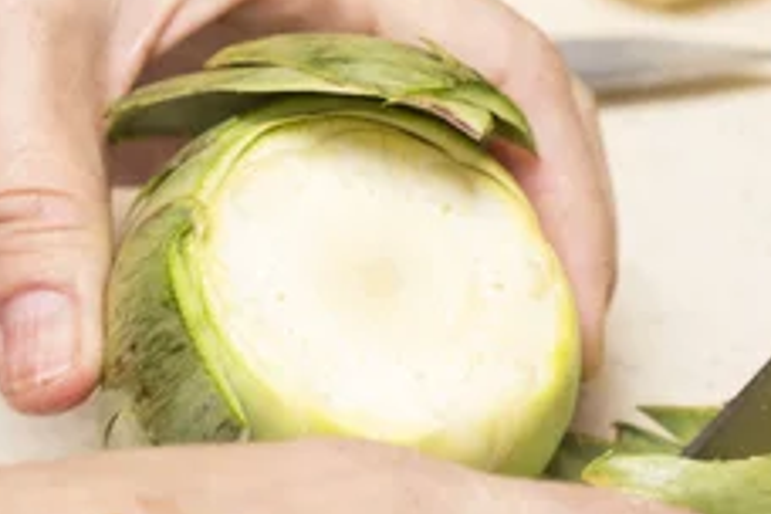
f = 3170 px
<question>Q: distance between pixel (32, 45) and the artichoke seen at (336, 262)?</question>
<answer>6.1 centimetres</answer>
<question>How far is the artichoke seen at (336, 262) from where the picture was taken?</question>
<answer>45.3 centimetres</answer>
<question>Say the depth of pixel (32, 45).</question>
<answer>47.3 centimetres</answer>
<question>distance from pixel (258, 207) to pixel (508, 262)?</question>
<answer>3.8 centimetres</answer>
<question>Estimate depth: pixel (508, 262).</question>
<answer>46.5 centimetres</answer>
